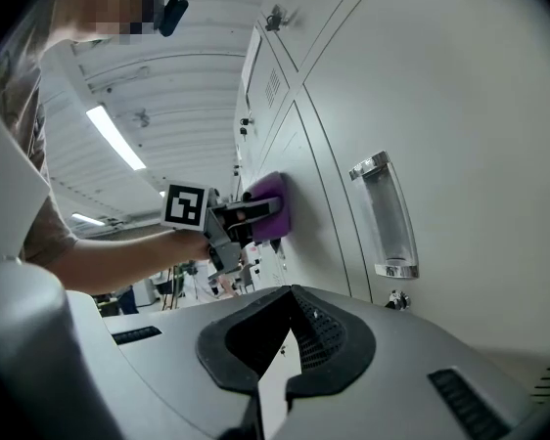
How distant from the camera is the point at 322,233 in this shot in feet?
0.631

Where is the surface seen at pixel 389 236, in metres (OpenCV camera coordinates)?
(0.095, 0.014, 0.103)

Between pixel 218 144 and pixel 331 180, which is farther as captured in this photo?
pixel 218 144

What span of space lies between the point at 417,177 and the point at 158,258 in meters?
0.338

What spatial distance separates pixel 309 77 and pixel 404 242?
21.8 centimetres

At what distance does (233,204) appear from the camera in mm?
225

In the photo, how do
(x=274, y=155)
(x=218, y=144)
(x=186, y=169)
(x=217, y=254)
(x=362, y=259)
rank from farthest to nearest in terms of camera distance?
(x=186, y=169), (x=218, y=144), (x=274, y=155), (x=217, y=254), (x=362, y=259)

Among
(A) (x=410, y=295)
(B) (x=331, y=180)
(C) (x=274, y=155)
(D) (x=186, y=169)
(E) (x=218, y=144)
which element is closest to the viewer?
(A) (x=410, y=295)

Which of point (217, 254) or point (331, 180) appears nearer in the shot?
point (331, 180)

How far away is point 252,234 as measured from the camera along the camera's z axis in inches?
10.52

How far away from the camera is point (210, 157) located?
2.587 meters

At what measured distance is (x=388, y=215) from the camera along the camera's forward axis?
0.331ft

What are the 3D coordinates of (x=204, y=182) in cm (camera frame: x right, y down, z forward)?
(-173.6, -90.1, 339.7)

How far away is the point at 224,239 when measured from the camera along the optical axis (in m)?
0.215

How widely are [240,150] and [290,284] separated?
2.015ft

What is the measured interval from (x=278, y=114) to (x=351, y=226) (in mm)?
240

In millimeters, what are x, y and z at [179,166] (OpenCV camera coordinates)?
(-1840, -997, 2509)

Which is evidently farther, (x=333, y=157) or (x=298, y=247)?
(x=298, y=247)

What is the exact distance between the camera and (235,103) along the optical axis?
1.567 meters

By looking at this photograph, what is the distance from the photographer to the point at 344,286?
0.166 metres

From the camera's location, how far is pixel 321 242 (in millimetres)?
198

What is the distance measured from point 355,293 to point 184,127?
2466mm

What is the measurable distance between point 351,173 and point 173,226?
0.751 feet
